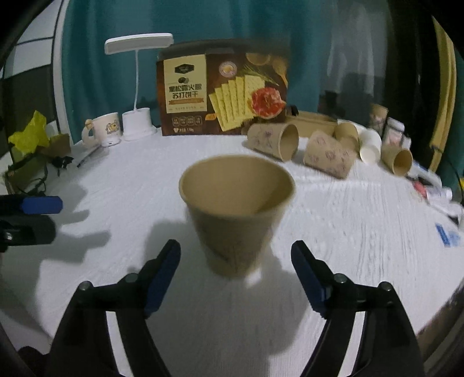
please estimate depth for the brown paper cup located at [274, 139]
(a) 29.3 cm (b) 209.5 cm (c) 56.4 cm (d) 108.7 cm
a
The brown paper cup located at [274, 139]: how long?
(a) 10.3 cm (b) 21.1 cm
a
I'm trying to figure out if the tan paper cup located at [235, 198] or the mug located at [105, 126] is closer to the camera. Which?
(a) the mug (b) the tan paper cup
b
